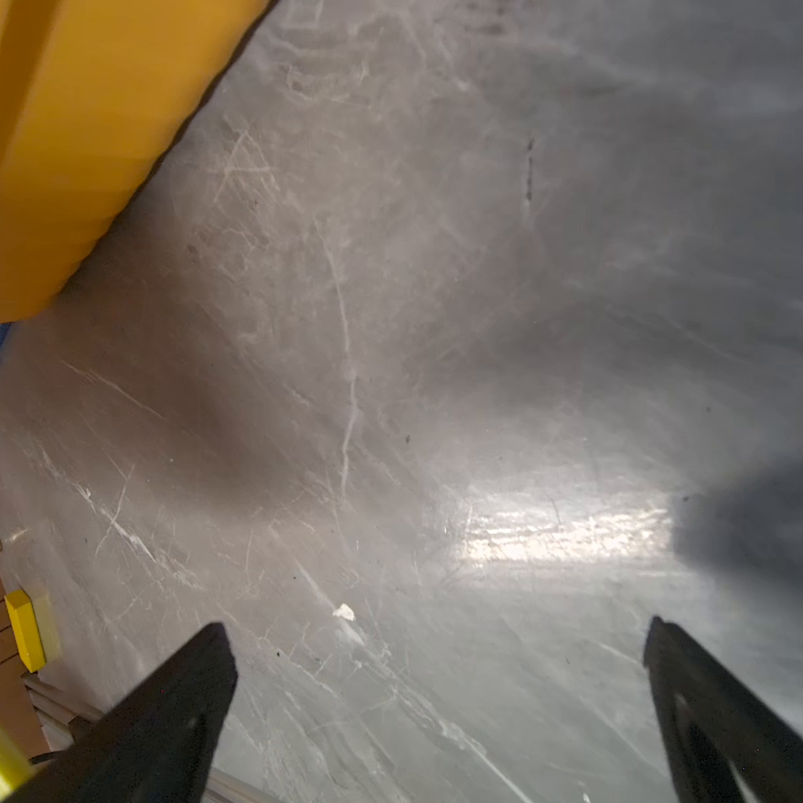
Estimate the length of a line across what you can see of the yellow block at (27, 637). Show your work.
Real span ≈ 9.5 cm
Edges: (15, 591), (36, 670)
Span in the image = √((36 − 15)² + (670 − 591)²) = 82 px
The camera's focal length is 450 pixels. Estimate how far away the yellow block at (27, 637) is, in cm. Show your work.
Depth = focal length × real span / span in the image = 450 × 9.5 / 82 = 52.1 cm
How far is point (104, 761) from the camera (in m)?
0.062
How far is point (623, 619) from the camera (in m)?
0.125
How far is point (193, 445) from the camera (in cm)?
23.0
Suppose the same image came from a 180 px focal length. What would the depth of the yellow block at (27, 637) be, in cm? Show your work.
Depth = focal length × real span / span in the image = 180 × 9.5 / 82 = 20.9 cm
